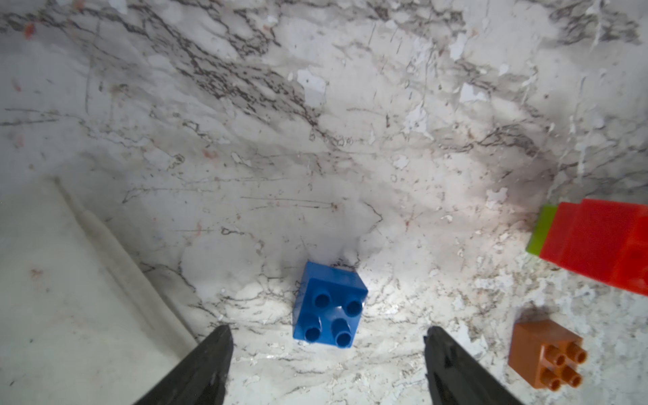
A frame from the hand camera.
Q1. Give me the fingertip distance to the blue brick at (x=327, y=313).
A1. 17 millimeters from the fingertips.

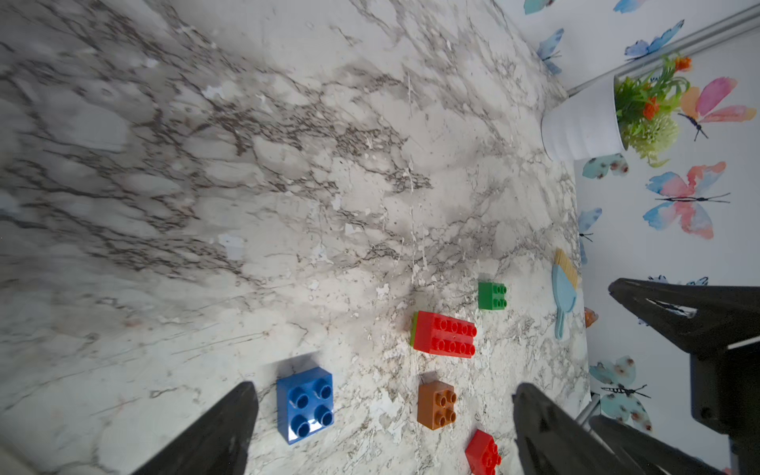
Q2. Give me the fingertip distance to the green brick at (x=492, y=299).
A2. 265 millimeters from the fingertips.

